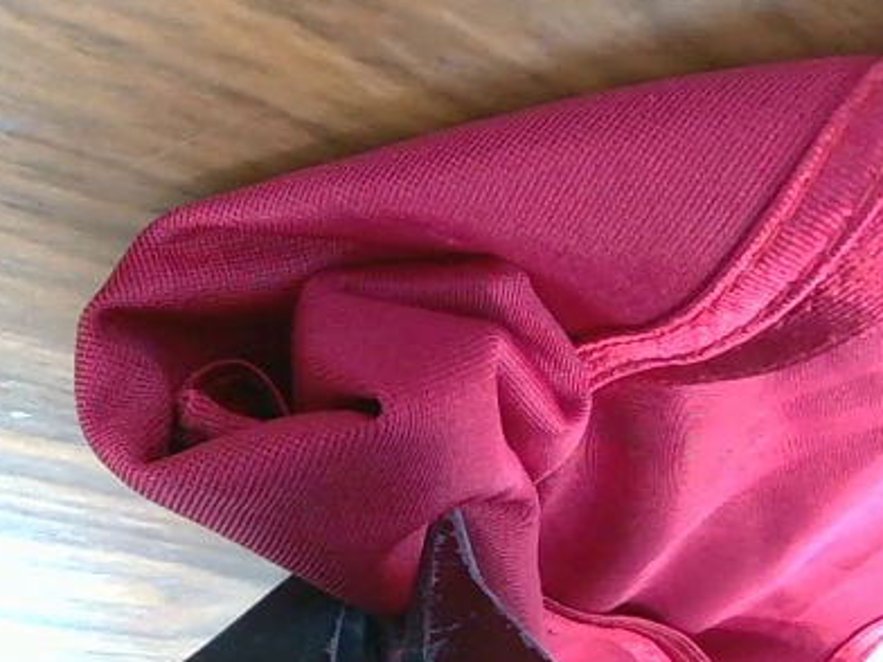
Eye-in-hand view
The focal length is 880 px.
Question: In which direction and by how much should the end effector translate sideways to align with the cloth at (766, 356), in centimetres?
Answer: 5.7 centimetres to the right

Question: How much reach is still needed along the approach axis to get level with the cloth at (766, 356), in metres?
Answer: 0.010 metres

